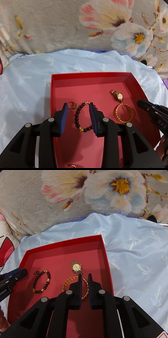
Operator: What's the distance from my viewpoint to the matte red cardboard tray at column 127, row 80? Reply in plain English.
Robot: In camera coordinates, the matte red cardboard tray at column 127, row 80 has a depth of 24.3 cm.
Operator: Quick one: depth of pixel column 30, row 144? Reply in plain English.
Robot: Looking through the camera, pixel column 30, row 144 is about 4.2 cm away.
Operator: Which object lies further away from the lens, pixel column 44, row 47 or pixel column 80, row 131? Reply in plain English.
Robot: Between pixel column 44, row 47 and pixel column 80, row 131, the one lying at greater depth is pixel column 44, row 47.
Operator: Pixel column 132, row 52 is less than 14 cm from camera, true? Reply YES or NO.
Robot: NO.
